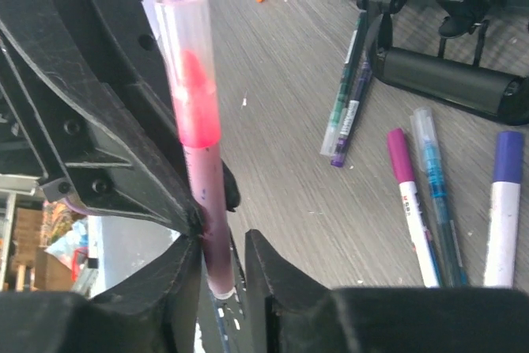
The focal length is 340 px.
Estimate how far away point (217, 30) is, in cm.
53.8
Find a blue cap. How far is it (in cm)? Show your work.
Pixel: (508, 138)
Edge pixels: (507, 181), (510, 132)
Span in pixels = √((510 − 507)² + (181 − 132)²) = 49 px
Real span ≈ 2.9 cm
Distance from the camera = focal length × real span ÷ span in pixels = 340 × 2.9 ÷ 49 = 20.1 cm
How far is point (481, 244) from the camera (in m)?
0.21
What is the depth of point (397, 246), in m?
0.25
